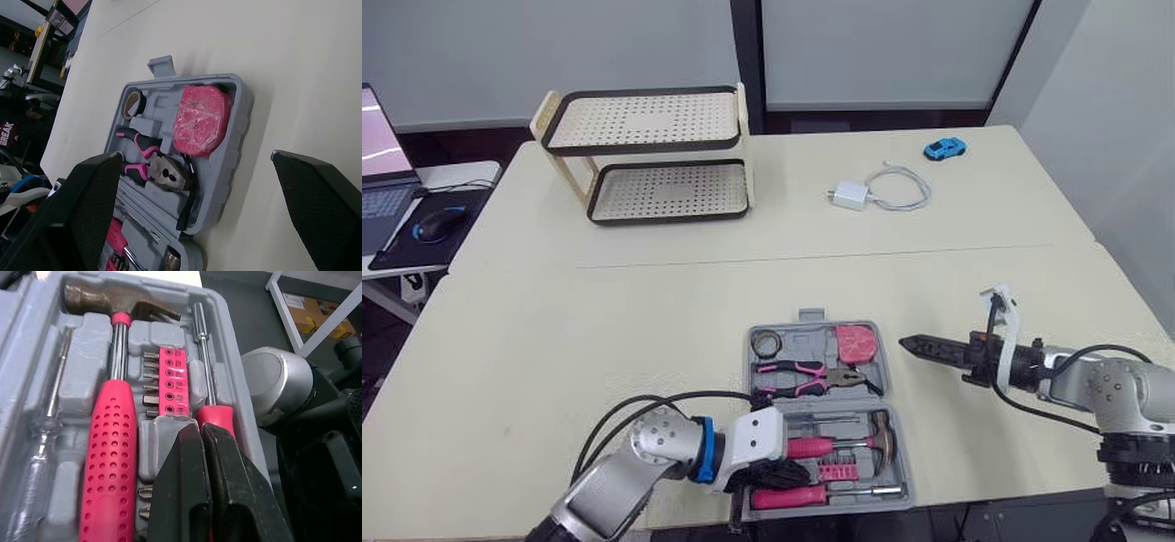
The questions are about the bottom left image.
the hammer located at (112, 443) camera distance: 9.9 cm
3D distance between the pink bit holder located at (171, 377) and the hammer located at (112, 443): 4.8 cm
further back: the point at (163, 390) or the point at (309, 380): the point at (309, 380)
farther of the pink bit holder located at (171, 377) and the point at (337, 456): the point at (337, 456)
depth reading for the point at (186, 276): 21.6 cm
